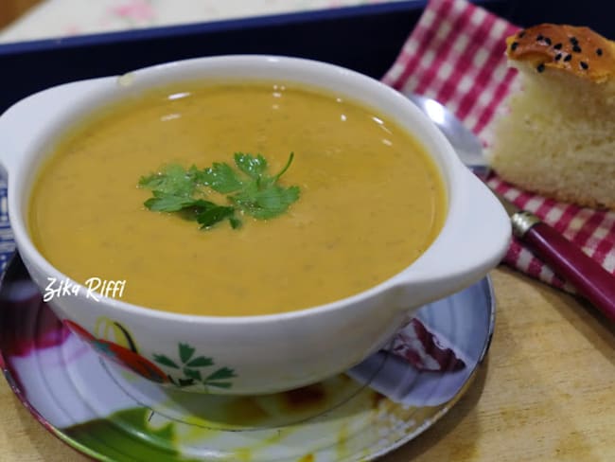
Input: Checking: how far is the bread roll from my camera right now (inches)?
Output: 15.3in
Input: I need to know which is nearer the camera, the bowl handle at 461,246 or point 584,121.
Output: the bowl handle at 461,246
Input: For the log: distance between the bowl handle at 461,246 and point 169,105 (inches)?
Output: 4.8in
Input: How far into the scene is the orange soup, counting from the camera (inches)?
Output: 11.4in
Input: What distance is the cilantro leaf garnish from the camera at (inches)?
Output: 12.5in
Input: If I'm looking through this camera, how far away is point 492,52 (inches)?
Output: 17.3in
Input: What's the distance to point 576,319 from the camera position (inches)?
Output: 13.6in
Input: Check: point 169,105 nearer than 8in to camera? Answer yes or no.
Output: no
